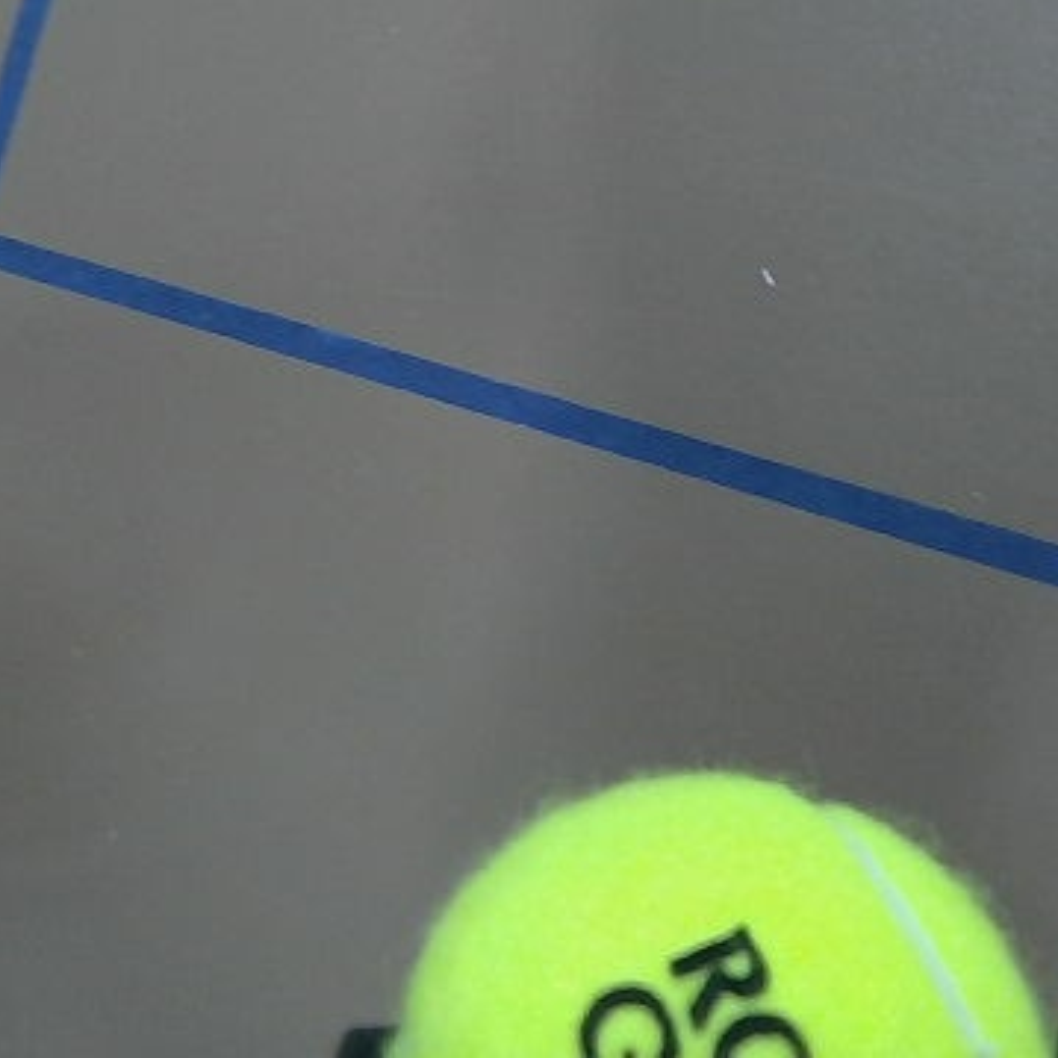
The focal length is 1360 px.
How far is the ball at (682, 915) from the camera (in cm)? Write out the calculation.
Actual span ≈ 4.6 cm
Edges: (440, 915), (988, 915)
Span in pixels = 988 - 440 = 548 px
Distance from the camera = focal length * actual span / span in pixels = 1360 * 4.6 / 548 = 11.4 cm
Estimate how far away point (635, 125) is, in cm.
38.4
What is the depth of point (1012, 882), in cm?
33.5
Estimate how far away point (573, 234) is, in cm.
38.3
